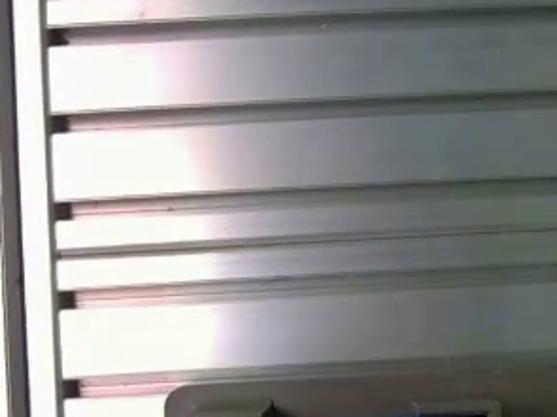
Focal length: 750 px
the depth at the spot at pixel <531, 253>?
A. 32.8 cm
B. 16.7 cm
A
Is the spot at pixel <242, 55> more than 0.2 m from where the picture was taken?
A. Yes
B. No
A
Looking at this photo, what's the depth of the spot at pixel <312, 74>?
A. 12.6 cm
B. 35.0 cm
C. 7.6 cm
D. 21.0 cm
B
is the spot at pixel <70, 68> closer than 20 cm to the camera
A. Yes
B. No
B
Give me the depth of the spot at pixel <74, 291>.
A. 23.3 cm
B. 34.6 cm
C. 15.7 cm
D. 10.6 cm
B
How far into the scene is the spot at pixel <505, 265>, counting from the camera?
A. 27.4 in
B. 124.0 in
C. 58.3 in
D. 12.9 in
D
